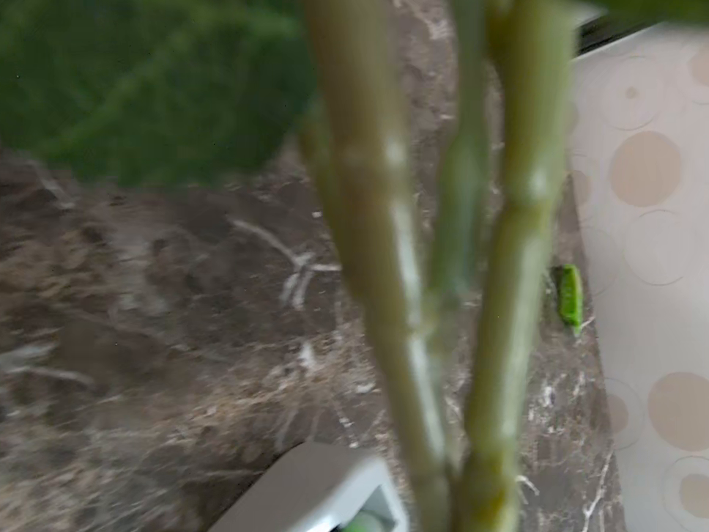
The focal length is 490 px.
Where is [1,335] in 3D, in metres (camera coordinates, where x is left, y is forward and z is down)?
(0.112, 0.192, 0.022)

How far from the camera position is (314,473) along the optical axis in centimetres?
22.9

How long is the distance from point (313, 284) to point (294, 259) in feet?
0.057

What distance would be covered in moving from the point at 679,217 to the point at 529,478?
43.6cm

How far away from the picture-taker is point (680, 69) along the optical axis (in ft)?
2.057

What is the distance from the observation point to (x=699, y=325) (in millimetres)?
602

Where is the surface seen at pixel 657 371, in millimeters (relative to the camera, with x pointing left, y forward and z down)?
(-442, 640, 146)

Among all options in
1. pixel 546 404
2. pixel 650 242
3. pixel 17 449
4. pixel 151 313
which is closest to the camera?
pixel 17 449

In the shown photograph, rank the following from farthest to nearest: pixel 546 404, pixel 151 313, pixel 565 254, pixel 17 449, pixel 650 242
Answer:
pixel 650 242 → pixel 565 254 → pixel 546 404 → pixel 151 313 → pixel 17 449

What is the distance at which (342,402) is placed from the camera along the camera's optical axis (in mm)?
289

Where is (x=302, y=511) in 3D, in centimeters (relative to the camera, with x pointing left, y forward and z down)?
(1.9, 21.1, 9.4)

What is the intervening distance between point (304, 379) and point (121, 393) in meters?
0.087

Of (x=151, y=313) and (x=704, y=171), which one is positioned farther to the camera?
(x=704, y=171)

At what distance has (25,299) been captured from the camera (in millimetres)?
198

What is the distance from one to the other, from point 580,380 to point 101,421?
0.522m

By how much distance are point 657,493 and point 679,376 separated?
16.7 centimetres

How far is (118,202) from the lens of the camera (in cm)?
22.5

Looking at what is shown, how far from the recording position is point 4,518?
0.602 feet

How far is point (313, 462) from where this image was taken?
0.782 feet

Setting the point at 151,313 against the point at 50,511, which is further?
the point at 151,313

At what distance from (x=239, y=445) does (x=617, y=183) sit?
661 mm

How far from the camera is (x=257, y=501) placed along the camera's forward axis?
0.228m
